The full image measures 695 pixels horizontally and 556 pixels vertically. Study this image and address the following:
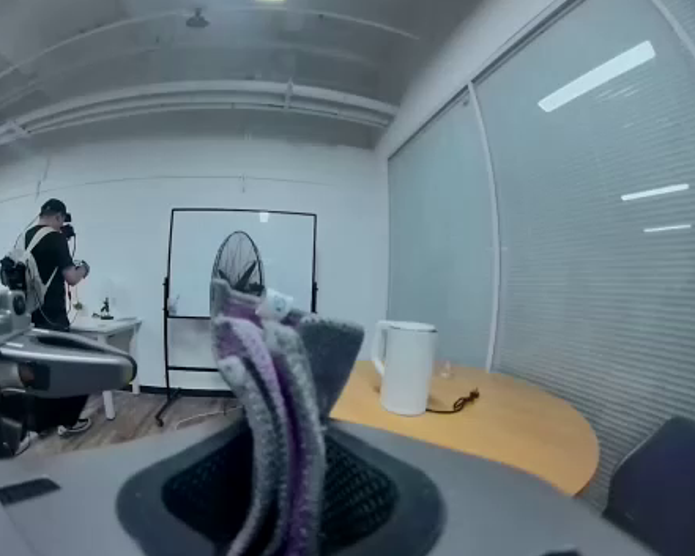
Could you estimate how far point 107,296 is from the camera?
1532mm

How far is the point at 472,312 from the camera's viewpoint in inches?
52.64

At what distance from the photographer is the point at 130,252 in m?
1.652

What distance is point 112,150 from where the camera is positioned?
5.305ft

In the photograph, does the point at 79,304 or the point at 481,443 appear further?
the point at 79,304

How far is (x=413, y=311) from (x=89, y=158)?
3638 mm

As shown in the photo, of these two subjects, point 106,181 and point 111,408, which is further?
point 106,181

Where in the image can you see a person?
(43, 273)

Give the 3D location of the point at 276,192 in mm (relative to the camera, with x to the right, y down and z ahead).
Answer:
(-656, -836, 2175)

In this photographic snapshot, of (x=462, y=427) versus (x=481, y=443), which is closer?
(x=481, y=443)

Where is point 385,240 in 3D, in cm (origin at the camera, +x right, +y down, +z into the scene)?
(37.2, -36.8, 236.9)

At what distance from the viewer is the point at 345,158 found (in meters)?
2.449

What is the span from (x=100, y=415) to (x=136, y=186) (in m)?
2.171

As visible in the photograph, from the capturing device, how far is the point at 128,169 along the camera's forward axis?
5.516 ft

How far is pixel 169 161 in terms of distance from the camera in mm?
1841

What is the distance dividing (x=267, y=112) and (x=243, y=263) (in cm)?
199.0

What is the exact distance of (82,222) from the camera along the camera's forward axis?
1.468 m

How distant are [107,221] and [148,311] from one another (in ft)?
3.430
